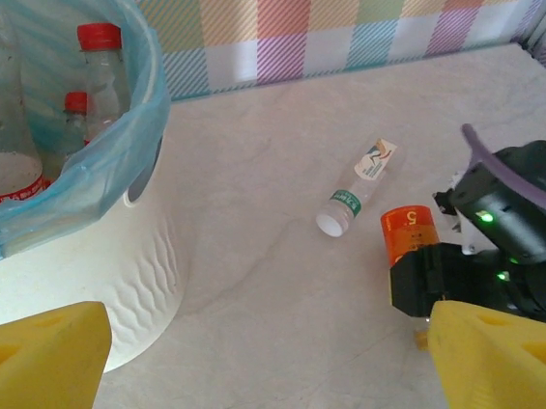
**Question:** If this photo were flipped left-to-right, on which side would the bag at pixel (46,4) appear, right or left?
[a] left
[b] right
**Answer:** [b] right

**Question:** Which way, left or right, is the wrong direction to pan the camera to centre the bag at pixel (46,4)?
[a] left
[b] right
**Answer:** [b] right

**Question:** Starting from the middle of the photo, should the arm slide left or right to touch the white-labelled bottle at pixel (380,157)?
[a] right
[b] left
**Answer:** [a] right

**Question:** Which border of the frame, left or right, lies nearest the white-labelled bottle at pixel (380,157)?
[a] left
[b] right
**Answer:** [b] right

